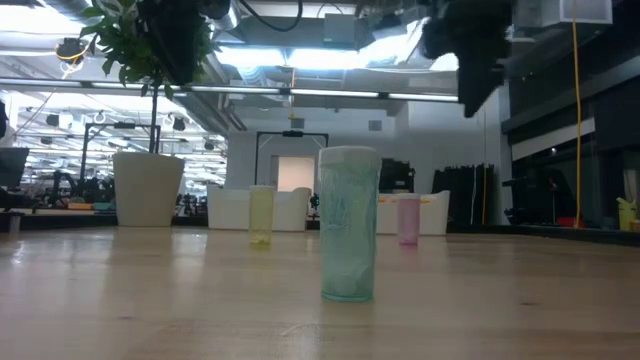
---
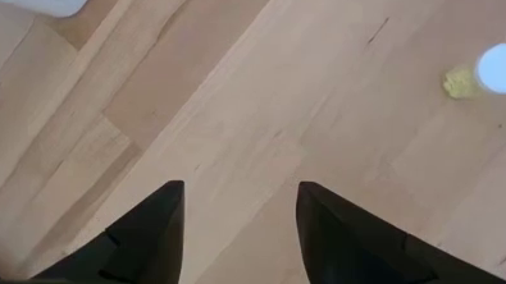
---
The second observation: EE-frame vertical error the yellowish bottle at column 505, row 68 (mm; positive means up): 13
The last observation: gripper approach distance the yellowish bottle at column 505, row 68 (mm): 125
